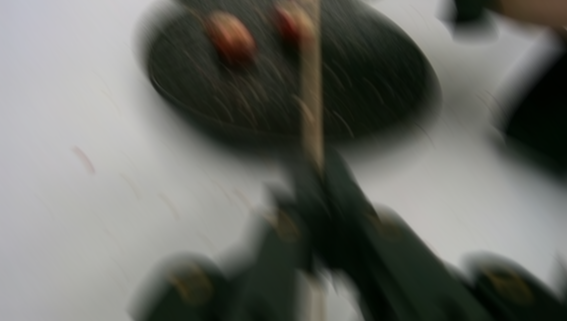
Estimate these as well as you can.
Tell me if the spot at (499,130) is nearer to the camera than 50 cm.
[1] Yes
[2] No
[1] Yes
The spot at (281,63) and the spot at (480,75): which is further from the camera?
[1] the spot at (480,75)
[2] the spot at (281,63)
[1] the spot at (480,75)
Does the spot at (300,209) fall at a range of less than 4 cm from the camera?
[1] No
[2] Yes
[1] No
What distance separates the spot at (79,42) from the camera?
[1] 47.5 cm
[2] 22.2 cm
[2] 22.2 cm
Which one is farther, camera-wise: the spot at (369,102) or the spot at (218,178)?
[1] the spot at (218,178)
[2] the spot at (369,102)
[2] the spot at (369,102)
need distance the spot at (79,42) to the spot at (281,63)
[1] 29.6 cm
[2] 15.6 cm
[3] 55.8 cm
[2] 15.6 cm
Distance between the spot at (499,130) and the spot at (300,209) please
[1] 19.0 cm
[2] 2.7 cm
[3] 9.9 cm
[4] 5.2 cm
[1] 19.0 cm
